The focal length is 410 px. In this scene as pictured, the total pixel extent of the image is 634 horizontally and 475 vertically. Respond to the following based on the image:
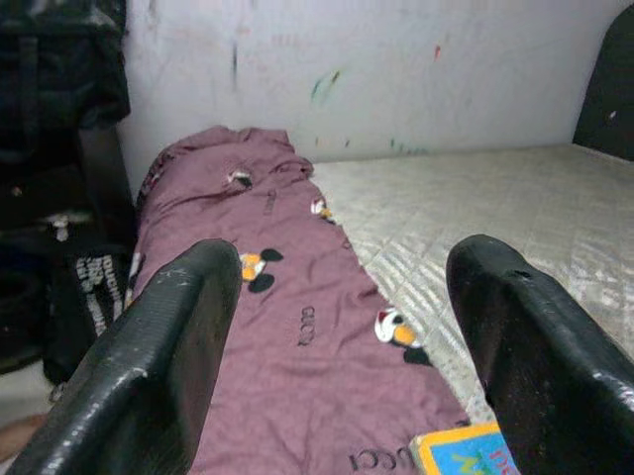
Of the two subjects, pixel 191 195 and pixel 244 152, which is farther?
pixel 244 152

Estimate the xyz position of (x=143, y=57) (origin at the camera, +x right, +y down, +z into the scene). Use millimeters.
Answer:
(-537, -545, 1227)

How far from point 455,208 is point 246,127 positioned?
745 millimetres

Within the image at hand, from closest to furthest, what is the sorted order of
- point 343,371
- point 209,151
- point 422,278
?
1. point 343,371
2. point 422,278
3. point 209,151

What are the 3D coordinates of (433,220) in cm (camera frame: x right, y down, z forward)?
(30.0, -4.3, 106.5)

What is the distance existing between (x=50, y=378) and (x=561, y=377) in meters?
1.281

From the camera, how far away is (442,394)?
0.543 meters

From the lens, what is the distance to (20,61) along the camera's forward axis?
2.754ft

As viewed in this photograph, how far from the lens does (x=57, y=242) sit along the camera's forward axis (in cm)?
104.6

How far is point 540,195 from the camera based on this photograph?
123.8 cm

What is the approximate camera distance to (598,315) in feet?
2.353

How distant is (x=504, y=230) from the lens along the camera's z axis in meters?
1.013

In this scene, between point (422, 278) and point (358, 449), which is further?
point (422, 278)

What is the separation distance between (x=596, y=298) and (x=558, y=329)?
860 millimetres

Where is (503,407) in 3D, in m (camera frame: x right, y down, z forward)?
(0.035, 0.033, 0.077)

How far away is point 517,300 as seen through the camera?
7.1 centimetres

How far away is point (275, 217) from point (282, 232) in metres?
0.077

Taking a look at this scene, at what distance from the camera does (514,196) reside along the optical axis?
4.024 feet

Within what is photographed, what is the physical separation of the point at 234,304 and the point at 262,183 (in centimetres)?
109.2

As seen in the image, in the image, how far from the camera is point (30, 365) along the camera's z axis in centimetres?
109.1

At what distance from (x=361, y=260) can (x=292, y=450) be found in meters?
0.475

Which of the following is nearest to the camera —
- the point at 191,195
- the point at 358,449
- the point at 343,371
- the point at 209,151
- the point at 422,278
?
the point at 358,449
